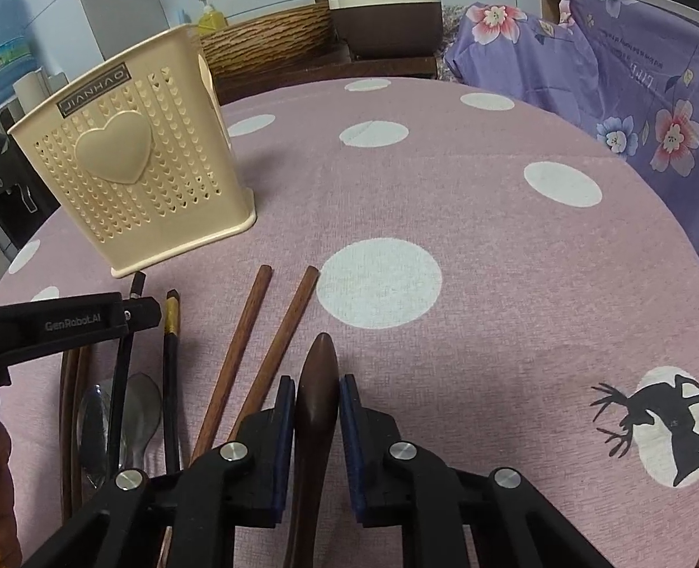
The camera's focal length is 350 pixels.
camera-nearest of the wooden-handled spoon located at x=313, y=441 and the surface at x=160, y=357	wooden-handled spoon located at x=313, y=441
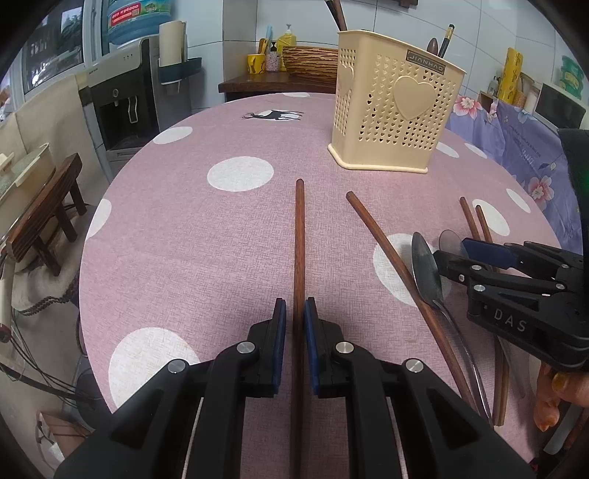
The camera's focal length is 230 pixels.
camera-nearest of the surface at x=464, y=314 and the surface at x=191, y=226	surface at x=464, y=314
